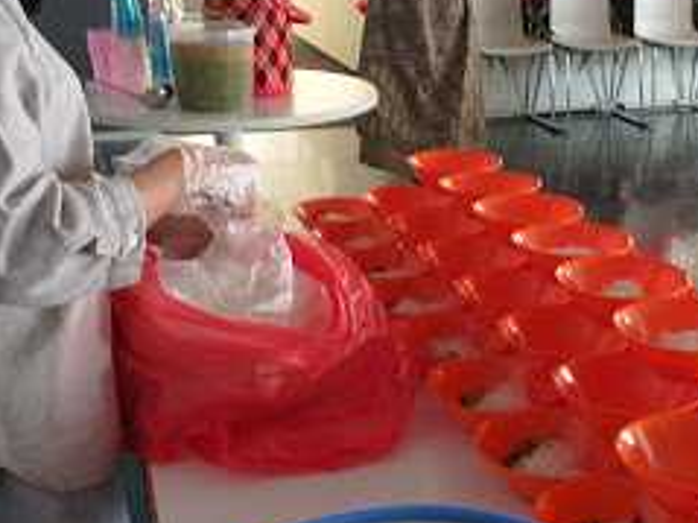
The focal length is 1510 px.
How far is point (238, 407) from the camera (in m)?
2.074
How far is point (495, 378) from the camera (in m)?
2.306
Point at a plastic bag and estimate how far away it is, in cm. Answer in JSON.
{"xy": [264, 375], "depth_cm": 204.2}
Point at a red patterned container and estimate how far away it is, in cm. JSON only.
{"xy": [261, 18], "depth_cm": 321.4}
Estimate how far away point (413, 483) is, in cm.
210.6
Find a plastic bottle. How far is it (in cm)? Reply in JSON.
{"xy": [159, 36], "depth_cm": 335.7}
